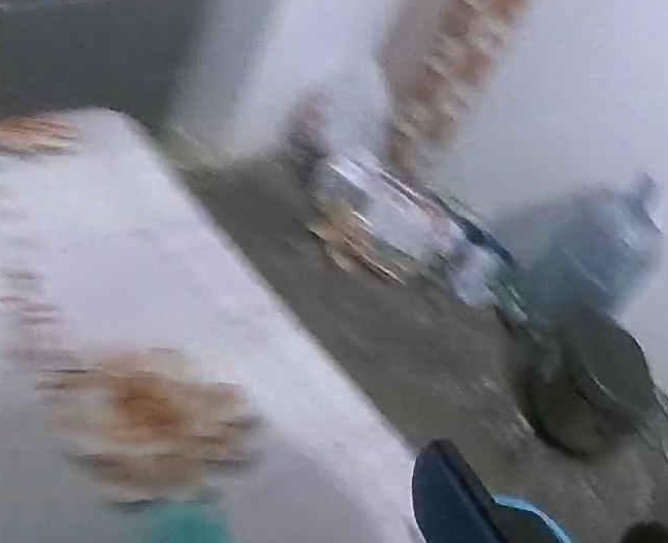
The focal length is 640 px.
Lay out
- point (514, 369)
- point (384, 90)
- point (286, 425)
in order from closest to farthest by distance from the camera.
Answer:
point (286, 425) < point (514, 369) < point (384, 90)

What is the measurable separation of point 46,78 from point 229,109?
532mm

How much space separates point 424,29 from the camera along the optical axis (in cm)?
163.9

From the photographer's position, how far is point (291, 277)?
1294mm

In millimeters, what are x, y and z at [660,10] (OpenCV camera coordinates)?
(856, -635, 1350)

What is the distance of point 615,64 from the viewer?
1.455 m

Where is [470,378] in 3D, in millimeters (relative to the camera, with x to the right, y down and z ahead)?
(293, 220, 1310)

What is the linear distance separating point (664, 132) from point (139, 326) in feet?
4.937

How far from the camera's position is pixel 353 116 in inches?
63.32

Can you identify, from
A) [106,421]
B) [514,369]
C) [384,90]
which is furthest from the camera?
[384,90]

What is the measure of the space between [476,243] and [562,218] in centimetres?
25.3

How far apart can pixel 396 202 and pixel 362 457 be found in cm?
115.9

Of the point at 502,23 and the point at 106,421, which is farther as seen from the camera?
the point at 502,23

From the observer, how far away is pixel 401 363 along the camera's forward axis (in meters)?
1.242

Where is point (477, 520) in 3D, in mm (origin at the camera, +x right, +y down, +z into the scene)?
(24, 38, 93)

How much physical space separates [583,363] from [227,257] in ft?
3.122

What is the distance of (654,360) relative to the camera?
162.2 cm

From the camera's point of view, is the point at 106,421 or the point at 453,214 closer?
the point at 106,421

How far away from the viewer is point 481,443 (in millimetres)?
1180

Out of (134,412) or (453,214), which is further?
(453,214)

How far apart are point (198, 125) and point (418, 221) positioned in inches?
22.74

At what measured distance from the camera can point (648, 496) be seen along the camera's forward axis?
1.303 meters

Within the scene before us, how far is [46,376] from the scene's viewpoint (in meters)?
0.312
